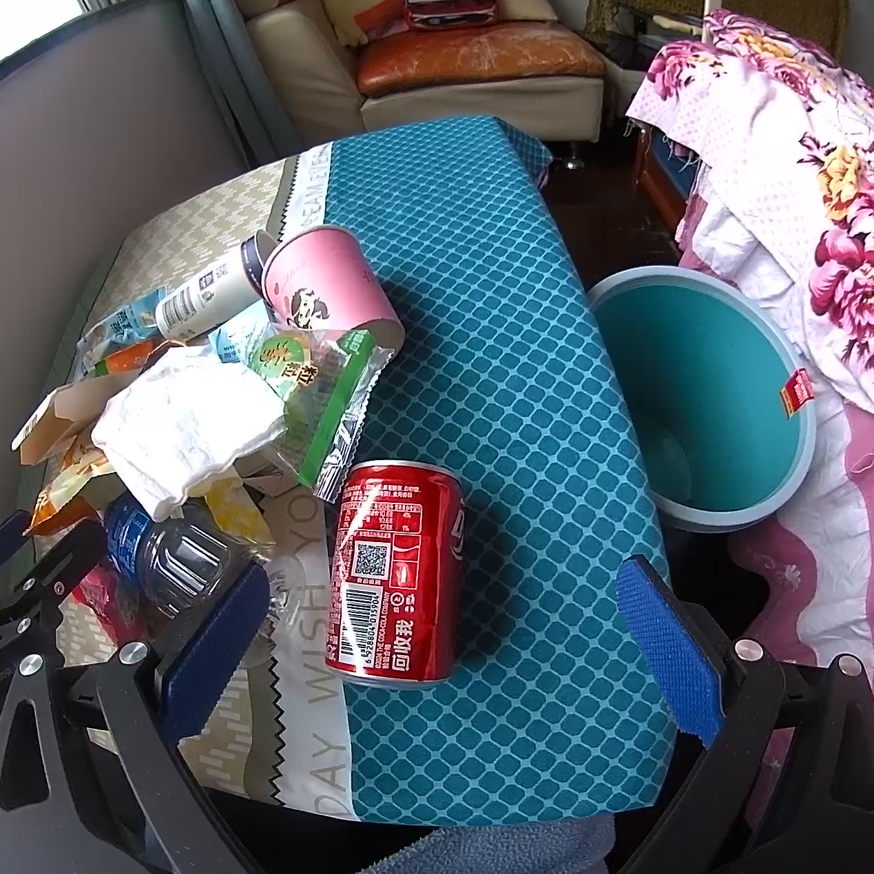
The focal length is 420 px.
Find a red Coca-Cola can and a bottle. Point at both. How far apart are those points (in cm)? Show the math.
Red Coca-Cola can: at (401, 514), depth ≈ 17.1 cm
Bottle: at (179, 560), depth ≈ 16.6 cm
Gap in the image plane ≈ 11.0 cm
Depth gap = 17.1 - 16.6 = 0.5 cm
Straight-line distance = √(gap in the image plane² + depth gap²) = √(11.0² + 0.5²) = 11.0 cm
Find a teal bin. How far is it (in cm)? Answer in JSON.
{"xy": [703, 365], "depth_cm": 39.5}
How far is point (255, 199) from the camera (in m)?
0.385
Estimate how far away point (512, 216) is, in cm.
29.8
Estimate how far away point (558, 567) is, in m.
0.200
